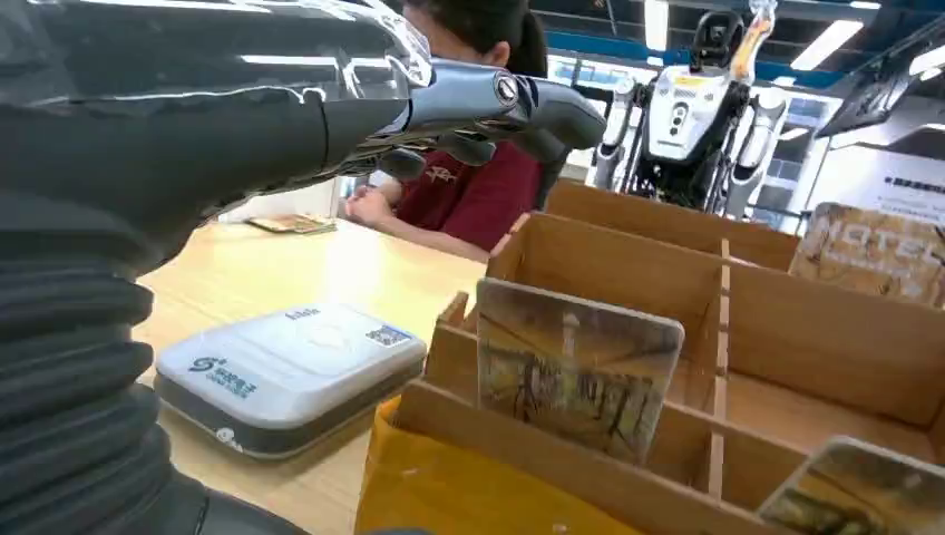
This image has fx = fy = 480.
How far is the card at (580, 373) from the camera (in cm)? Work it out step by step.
Physical size ~ 5.1 cm
Endpoints: (478, 348), (664, 394)
Apparent size = sqrt((664 - 478)**2 + (394 - 348)**2) = 192 px
Distance from the camera = focal length * physical size / apparent size = 480 * 5.1 / 192 = 12.8 cm
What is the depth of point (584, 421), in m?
0.137
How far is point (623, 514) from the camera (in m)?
0.131
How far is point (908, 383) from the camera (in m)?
0.201
